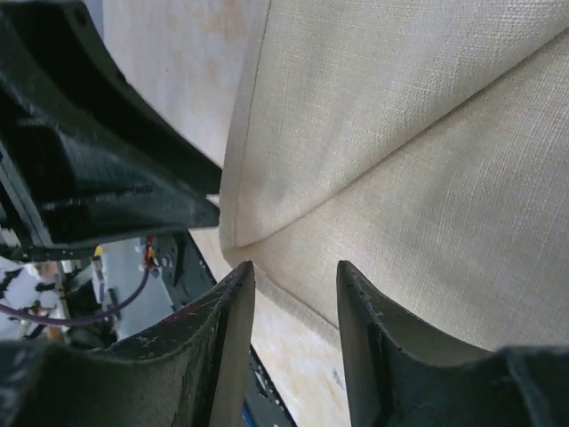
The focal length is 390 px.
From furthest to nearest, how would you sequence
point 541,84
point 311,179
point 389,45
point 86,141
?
point 311,179, point 86,141, point 389,45, point 541,84

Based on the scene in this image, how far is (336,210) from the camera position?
195 millimetres

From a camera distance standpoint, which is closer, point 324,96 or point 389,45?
point 389,45

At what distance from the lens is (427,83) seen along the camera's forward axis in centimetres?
13.0

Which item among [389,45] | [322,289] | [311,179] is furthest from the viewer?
[322,289]

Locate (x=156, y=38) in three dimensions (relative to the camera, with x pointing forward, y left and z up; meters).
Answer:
(0.376, 0.122, 0.168)

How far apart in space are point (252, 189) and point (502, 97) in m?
0.130

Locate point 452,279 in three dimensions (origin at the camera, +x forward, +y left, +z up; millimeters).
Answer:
(144, -65, -26)

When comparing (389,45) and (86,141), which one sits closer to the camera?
(389,45)

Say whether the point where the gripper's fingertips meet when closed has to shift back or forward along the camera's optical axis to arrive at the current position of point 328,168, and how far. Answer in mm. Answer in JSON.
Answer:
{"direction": "forward", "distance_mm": 29}

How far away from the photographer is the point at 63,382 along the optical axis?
0.035 meters

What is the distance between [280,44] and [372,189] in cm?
8.4

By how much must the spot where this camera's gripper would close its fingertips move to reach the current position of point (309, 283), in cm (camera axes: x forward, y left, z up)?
(7.3, -1.0, -1.9)

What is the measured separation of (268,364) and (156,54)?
0.307 metres

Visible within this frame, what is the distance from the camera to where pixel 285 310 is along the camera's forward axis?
237 millimetres

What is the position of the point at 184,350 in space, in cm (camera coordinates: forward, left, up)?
(6.9, 1.8, -2.4)

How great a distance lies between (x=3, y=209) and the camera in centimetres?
18.0

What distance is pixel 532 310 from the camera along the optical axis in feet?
0.397

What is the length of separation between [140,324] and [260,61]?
0.557 metres

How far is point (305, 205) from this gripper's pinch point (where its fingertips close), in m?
0.058

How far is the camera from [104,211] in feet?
0.633

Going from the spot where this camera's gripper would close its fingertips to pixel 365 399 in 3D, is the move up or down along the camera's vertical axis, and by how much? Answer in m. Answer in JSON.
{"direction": "down", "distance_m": 0.018}

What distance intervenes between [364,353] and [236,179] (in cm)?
14.6

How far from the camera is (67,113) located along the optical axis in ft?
0.534

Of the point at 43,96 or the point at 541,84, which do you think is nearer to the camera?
the point at 541,84

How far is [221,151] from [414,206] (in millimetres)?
181

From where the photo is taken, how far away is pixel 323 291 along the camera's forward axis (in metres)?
0.215
